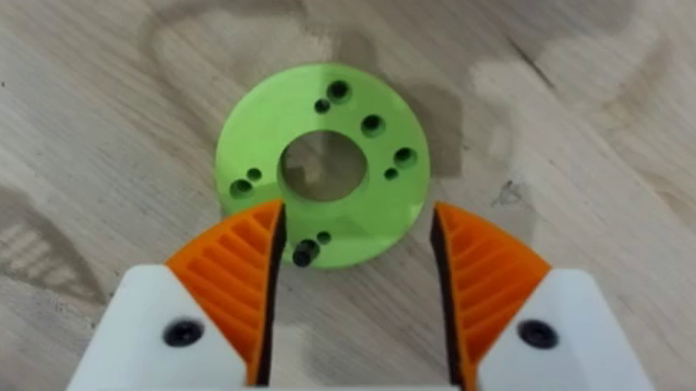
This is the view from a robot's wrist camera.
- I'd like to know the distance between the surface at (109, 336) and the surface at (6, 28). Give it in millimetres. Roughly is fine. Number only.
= 153
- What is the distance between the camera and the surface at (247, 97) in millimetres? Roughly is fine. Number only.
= 206
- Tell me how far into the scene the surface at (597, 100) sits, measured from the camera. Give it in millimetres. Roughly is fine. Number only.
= 230
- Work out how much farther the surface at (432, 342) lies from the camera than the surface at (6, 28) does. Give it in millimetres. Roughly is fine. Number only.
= 59
